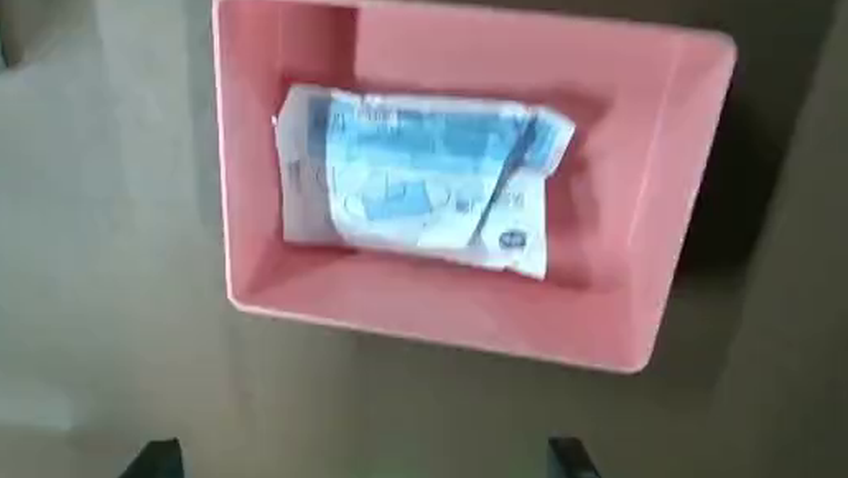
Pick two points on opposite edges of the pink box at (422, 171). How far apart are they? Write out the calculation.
True size ≈ 32.1 cm
Edges: (220, 146), (692, 205)
Size in pixels = √((692 − 220)² + (205 − 146)²) = 476 px
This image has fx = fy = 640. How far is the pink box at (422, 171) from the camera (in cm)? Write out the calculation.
Depth = focal length × true size / size in pixels = 640 × 32.1 / 476 = 43.2 cm
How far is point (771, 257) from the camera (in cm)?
51.3
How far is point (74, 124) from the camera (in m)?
0.58
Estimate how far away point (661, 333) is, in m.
0.56
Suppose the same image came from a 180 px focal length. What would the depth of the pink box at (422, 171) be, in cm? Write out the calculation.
Depth = focal length × true size / size in pixels = 180 × 32.1 / 476 = 12.1 cm
